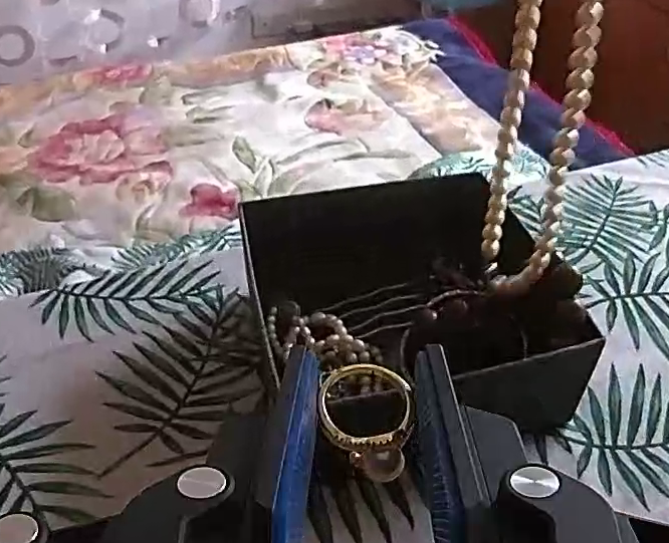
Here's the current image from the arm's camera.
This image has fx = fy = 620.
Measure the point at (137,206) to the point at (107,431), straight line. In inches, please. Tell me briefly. The point at (137,206) and the point at (107,431) sit about 26.4 in from each other.
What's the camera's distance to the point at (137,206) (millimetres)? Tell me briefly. The range from the camera to the point at (137,206) is 880 mm.
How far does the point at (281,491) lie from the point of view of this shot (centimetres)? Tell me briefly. The z-distance from the camera to the point at (281,491) is 8.2 cm.
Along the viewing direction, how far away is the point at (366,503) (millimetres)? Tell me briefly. From the viewpoint of this photo, the point at (366,503) is 235 mm away.
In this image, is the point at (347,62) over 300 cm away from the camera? No
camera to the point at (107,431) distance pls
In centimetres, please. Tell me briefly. The point at (107,431) has a depth from the camera of 26.0 cm.
